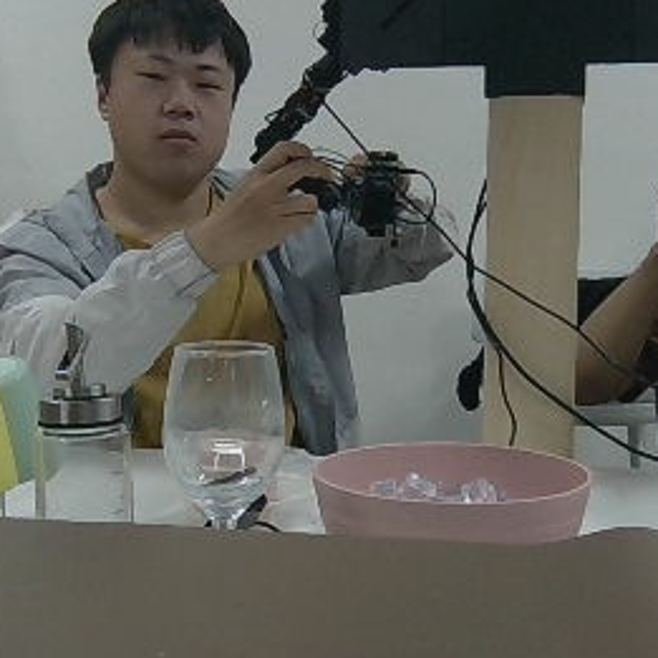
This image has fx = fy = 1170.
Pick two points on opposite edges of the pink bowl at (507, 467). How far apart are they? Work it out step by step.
True size ≈ 18.0 cm
Edge pixels: (313, 483), (584, 498)
Size in the image = √((584 - 313)² + (498 - 483)²) = 271 px
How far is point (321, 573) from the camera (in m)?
0.57
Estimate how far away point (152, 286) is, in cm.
125.2
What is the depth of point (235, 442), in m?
0.72
